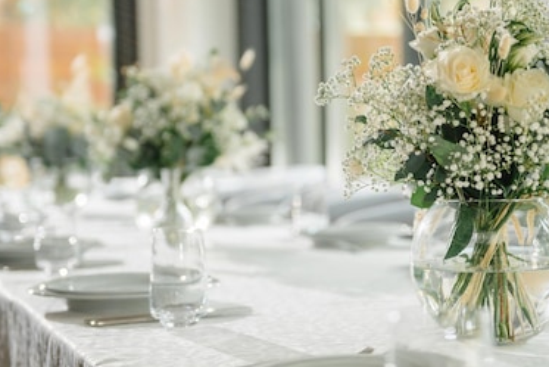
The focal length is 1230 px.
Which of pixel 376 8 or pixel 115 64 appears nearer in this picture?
pixel 376 8

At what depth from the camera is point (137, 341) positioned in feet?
5.80

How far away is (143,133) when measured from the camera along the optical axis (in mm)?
3350

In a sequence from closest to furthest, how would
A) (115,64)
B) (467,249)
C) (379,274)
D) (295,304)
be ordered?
(467,249), (295,304), (379,274), (115,64)

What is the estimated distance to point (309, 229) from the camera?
3.37 metres

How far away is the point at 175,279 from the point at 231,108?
1.61m

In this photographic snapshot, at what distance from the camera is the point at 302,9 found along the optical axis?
319 inches

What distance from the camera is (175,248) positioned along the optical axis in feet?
6.16

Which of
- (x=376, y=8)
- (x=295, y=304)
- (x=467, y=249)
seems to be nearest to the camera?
(x=467, y=249)

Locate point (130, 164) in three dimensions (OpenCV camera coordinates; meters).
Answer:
(-0.39, -0.05, 3.37)

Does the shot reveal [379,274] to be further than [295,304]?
Yes

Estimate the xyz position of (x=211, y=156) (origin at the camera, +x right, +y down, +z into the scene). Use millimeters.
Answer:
(-173, -73, 3378)

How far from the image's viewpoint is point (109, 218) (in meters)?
4.30

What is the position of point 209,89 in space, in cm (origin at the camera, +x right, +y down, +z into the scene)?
(-18, -26, 341)

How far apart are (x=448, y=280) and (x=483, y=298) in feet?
0.17

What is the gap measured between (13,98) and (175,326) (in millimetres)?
7402

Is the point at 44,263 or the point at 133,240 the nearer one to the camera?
the point at 44,263

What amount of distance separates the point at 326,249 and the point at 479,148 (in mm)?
1515

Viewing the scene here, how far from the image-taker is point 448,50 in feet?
5.14

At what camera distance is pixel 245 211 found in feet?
12.6

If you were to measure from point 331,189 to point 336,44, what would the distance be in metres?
2.55

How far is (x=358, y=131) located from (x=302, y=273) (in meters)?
0.88

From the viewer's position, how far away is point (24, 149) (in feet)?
14.3
